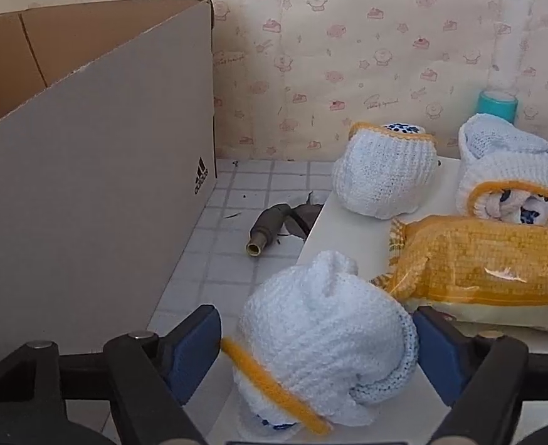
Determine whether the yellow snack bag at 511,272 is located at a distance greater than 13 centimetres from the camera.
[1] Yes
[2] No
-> [1] Yes
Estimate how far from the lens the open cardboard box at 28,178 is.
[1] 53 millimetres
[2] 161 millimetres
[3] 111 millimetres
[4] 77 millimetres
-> [3] 111 millimetres
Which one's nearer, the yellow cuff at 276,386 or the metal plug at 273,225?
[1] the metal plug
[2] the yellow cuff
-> [2] the yellow cuff
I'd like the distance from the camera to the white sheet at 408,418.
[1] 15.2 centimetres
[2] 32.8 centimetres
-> [1] 15.2 centimetres
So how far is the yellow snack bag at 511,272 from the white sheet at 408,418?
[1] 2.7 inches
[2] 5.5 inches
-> [1] 2.7 inches
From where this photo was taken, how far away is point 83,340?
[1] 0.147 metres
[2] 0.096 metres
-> [1] 0.147 metres
